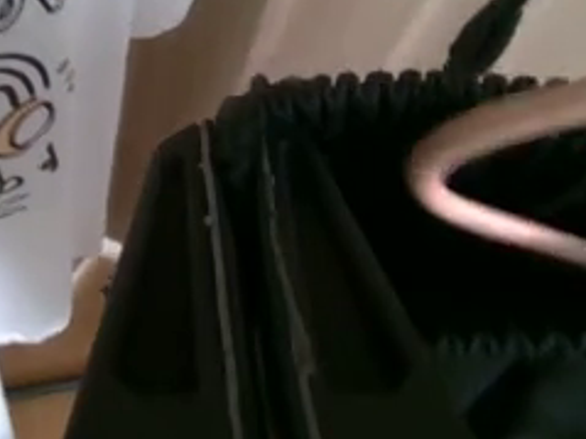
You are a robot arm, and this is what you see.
Input: Which one is closer up, the point at (153, 64) or the point at (89, 136)? Tell me briefly.
Output: The point at (89, 136) is nearer.
Input: Which one is closer up, the point at (28, 405) or the point at (57, 182)? Tell me briefly.
Output: The point at (57, 182) is nearer.
Input: Which one is closer up, the point at (67, 354) or the point at (8, 202)? Tell me briefly.
Output: The point at (8, 202) is nearer.
Input: Let me know the depth of the point at (72, 121). Tell me briefly.
Output: It's roughly 58.3 centimeters from the lens.
Input: Please estimate how far the point at (89, 136) lies from the point at (8, 202). Tell me briefly.
Output: Approximately 9.2 centimeters.
Input: If I drew a straight line from the point at (153, 64) to the point at (72, 121), how long would it be? Tell me briefly.
Output: Roughly 35.5 centimeters in a straight line.
